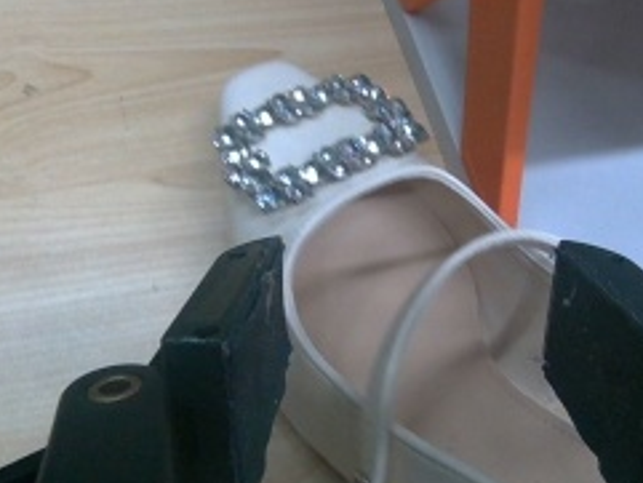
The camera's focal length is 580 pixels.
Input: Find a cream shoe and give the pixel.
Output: (388,278)
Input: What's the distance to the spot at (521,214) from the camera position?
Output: 0.202 m
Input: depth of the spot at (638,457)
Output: 0.074 m
